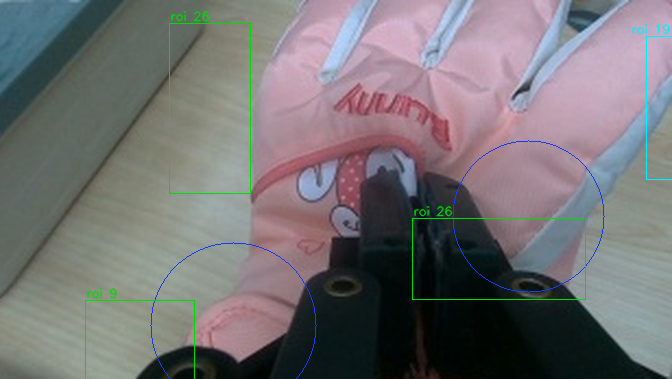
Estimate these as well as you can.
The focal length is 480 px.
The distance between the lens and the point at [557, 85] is 12.0 centimeters.
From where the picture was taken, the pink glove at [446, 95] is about 12.5 centimeters away.
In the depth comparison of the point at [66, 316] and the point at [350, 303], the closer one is the point at [350, 303].
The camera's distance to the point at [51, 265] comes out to 26.5 centimeters.
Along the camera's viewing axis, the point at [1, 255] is 24.5 centimeters out.
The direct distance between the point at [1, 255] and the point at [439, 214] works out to 24.7 centimeters.
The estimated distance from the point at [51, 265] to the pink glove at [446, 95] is 24.1 centimeters.
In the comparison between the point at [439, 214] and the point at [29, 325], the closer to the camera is the point at [439, 214].
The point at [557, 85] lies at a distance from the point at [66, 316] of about 25.3 centimeters.
